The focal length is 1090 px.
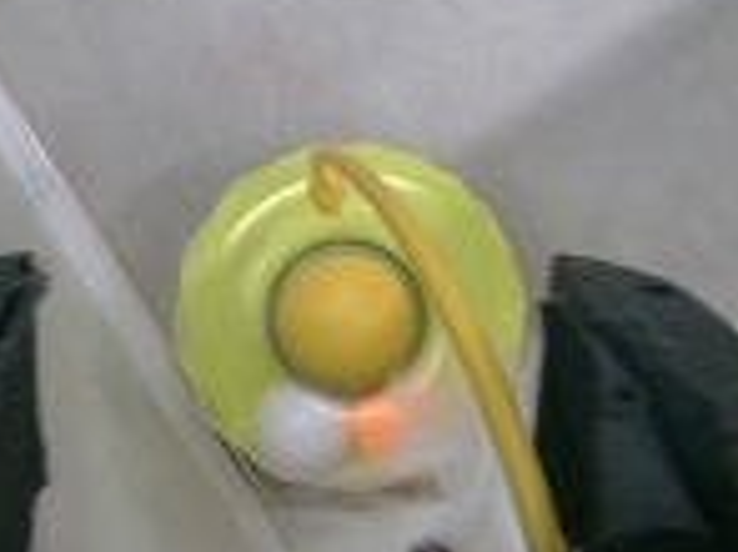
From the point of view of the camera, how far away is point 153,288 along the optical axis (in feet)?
1.05

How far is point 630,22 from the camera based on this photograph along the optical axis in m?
0.32

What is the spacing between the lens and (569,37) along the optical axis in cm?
32.3

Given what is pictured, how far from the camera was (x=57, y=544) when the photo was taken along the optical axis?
155 millimetres

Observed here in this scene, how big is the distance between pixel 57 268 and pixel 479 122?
0.13 meters

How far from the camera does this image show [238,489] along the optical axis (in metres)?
0.30

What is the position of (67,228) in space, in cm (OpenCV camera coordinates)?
(-9.1, -1.4, 31.7)

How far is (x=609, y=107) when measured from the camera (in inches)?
12.69

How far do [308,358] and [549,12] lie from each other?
13.2cm

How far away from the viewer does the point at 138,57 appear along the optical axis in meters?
0.32

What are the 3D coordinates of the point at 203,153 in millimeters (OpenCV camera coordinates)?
(-50, -37, 321)

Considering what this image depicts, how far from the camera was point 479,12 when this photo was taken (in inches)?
12.73

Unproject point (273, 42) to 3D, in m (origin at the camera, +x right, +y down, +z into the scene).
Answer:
(-0.029, -0.069, 0.322)

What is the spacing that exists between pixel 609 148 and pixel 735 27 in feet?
0.16

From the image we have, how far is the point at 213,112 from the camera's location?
12.65 inches
